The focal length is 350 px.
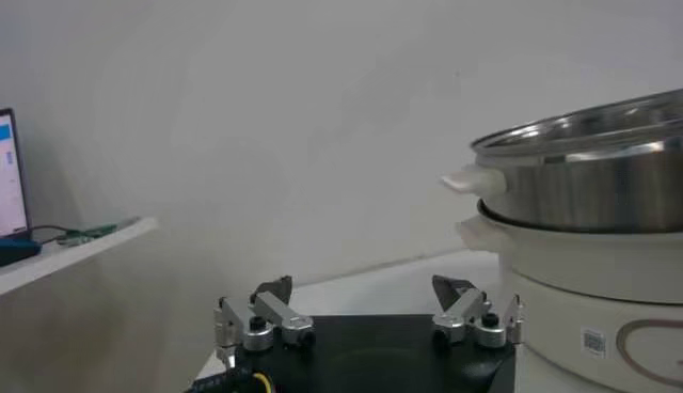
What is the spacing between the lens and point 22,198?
64.4cm

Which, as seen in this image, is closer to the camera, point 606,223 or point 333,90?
point 606,223

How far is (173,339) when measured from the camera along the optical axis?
0.744 metres

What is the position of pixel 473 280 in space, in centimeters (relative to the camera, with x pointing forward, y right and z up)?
(55.3, 20.3, -12.7)

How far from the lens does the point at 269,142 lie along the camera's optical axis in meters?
0.665

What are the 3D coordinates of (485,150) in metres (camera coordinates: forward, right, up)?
(0.337, 0.135, 0.048)

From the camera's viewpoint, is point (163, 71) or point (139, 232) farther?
point (163, 71)

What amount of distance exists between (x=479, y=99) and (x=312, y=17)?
336 mm

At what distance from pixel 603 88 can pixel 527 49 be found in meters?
0.153

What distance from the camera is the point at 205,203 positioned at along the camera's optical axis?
0.691 m

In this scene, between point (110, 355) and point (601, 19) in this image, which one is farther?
point (110, 355)

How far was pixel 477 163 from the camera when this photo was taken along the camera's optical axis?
1.190 feet

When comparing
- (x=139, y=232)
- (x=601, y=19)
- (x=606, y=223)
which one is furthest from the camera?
(x=601, y=19)

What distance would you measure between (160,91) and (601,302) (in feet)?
2.401

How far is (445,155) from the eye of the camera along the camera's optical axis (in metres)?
0.653

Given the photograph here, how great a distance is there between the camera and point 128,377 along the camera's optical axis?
30.12 inches

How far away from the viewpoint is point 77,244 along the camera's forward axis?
46.7 cm

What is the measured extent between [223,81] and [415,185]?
40.9 centimetres

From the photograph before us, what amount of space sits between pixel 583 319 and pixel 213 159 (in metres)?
0.621

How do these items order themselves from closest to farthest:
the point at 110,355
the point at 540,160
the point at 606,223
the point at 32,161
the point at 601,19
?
the point at 606,223, the point at 540,160, the point at 601,19, the point at 32,161, the point at 110,355

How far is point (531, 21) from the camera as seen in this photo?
60.6cm

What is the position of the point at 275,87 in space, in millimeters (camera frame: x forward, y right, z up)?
(648, -128, 208)

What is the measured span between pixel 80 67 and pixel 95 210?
10.89 inches
